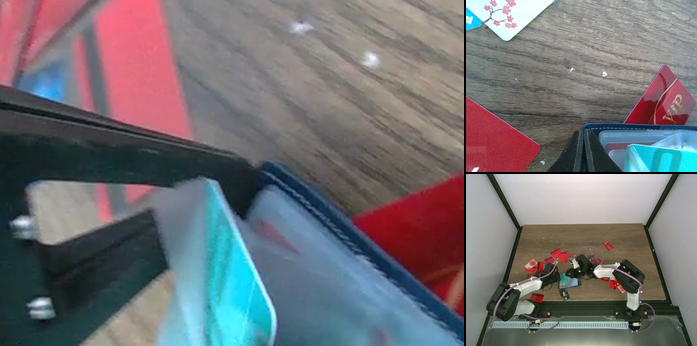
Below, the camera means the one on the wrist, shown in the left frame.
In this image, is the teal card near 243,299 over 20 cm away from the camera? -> no
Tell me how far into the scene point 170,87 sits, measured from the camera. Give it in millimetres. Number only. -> 204
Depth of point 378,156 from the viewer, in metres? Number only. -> 0.145
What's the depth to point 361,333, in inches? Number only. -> 4.9
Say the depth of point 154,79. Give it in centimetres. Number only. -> 21.1
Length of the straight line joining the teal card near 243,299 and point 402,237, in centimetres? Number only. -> 4.5
